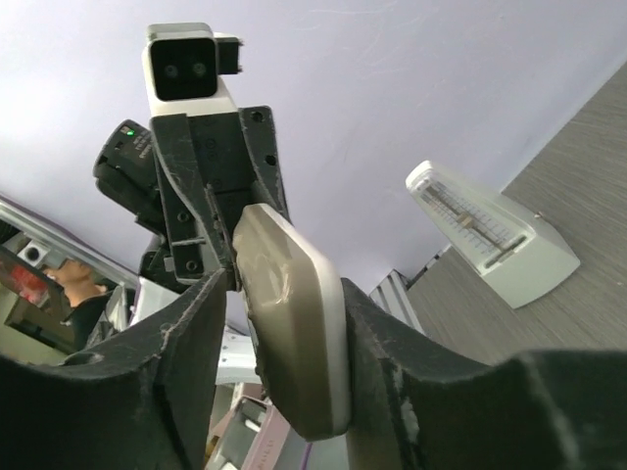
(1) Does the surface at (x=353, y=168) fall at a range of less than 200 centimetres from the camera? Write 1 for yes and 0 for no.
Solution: 1
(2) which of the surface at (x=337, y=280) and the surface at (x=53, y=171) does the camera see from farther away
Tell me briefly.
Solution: the surface at (x=53, y=171)
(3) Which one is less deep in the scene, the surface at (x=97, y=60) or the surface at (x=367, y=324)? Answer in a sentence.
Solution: It's the surface at (x=367, y=324).
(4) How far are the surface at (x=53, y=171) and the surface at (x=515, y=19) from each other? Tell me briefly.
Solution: About 78.0 centimetres, straight-line.
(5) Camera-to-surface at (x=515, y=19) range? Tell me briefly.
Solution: Approximately 64.4 centimetres.
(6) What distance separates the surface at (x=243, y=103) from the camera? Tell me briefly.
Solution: Roughly 67.7 centimetres from the viewpoint.
